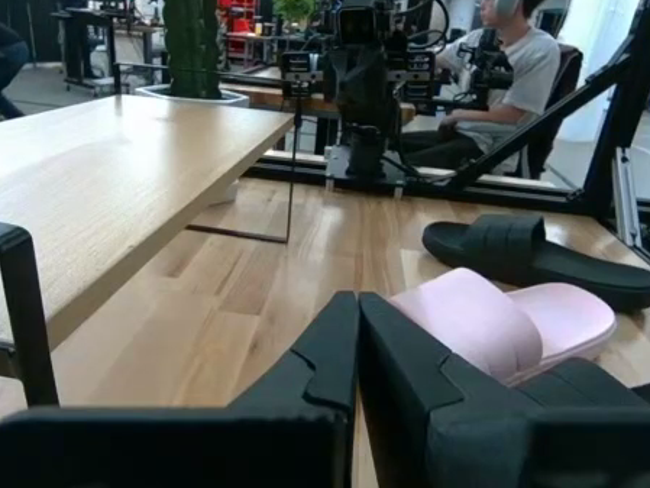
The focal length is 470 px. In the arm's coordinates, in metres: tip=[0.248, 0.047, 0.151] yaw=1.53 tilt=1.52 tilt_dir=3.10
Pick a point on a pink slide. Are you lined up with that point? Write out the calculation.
Pink slide: pixel (518, 330)
Spot straight below the gripper: below the picture
Error right in the picture ≈ 0.142 m
Error up in the picture ≈ 0.190 m
Picture right, in the arm's axes = (cos(yaw), sin(yaw)) = (cos(1.53), sin(1.53)) = (0.041, 0.999)
Picture up, in the arm's axes = (-sin(yaw), cos(yaw)) = (-0.999, 0.041)
Move = error right × picture right + error up × picture up = 0.142 × (0.041, 0.999) + 0.190 × (-0.999, 0.041) = (-0.184, 0.150) m
Goal = tip + move = (0.248, 0.047) + (-0.184, 0.150) = (0.064, 0.197) m
Length of the move = √((-0.184)² + 0.150²) = 0.237 m
Lined up (within 0.02 m)? 0.237 ≥ 0.02, so no
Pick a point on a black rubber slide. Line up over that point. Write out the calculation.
Black rubber slide: pixel (500, 246)
Spot straight below the gripper: below the picture
Error right in the picture ≈ 0.191 m
Error up in the picture ≈ 0.364 m
Picture right, in the arm's axes = (cos(yaw), sin(yaw)) = (cos(1.53), sin(1.53)) = (0.041, 0.999)
Picture up, in the arm's axes = (-sin(yaw), cos(yaw)) = (-0.999, 0.041)
Move = error right × picture right + error up × picture up = 0.191 × (0.041, 0.999) + 0.364 × (-0.999, 0.041) = (-0.356, 0.206) m
Goal = tip + move = (0.248, 0.047) + (-0.356, 0.206) = (-0.108, 0.253) m
Length of the move = √((-0.356)² + 0.206²) = 0.411 m
Lined up before the move (within 0.02 m)? 0.411 ≥ 0.02, so no
